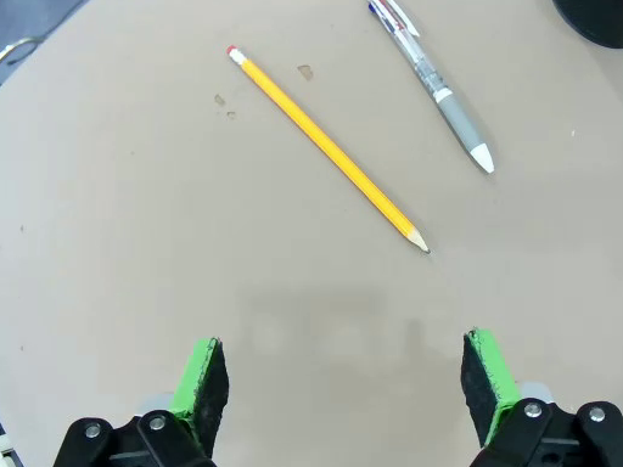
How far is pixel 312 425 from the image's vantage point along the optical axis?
0.24m

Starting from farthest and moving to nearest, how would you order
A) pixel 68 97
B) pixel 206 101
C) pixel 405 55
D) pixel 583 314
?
pixel 68 97
pixel 206 101
pixel 405 55
pixel 583 314

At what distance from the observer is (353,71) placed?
0.852ft

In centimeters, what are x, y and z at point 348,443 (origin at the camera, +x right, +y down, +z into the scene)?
(2.1, 12.3, 23.8)

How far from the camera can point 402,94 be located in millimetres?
252

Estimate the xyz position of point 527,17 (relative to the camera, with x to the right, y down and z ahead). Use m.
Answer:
(0.141, -0.142, 0.242)

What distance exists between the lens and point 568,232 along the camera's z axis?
226 mm

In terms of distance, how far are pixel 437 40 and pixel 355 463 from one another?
26.3 cm

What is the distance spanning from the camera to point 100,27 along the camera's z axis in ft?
0.99

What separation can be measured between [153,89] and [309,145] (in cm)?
12.3

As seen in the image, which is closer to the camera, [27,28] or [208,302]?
[208,302]

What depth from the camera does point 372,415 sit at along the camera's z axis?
237 millimetres

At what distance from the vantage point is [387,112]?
0.25 metres

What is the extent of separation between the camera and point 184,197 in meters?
0.27

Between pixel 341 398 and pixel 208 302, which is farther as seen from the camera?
pixel 208 302

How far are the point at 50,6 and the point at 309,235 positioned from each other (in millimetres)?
1903

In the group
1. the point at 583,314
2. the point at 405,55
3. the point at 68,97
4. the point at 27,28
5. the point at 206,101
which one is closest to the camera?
the point at 583,314

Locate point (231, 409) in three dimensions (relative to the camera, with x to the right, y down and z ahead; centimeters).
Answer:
(-4.9, 10.7, 25.3)

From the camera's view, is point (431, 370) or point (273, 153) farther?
point (273, 153)

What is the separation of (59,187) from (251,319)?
18.0cm

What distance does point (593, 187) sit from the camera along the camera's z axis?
0.737 ft

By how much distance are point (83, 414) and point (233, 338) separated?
0.14 meters

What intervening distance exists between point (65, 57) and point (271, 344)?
0.28m
